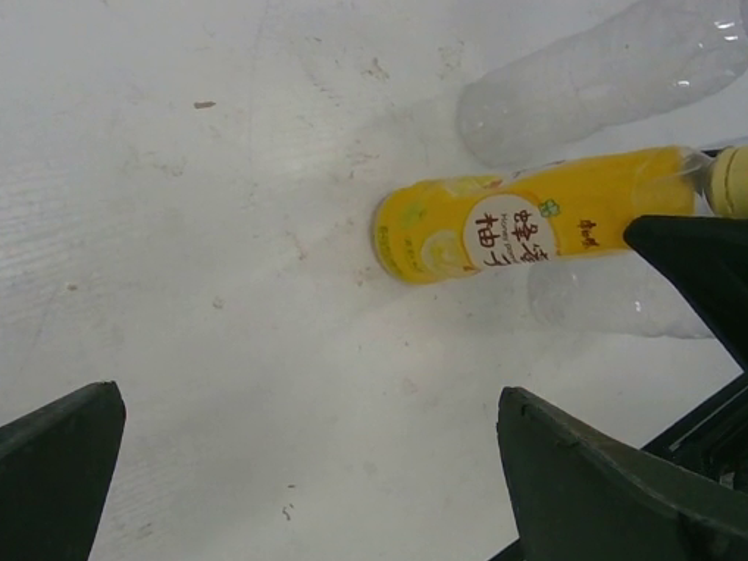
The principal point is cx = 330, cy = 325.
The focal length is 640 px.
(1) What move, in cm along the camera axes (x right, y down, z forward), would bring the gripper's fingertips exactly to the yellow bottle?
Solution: 7.6, -7.1, 19.4
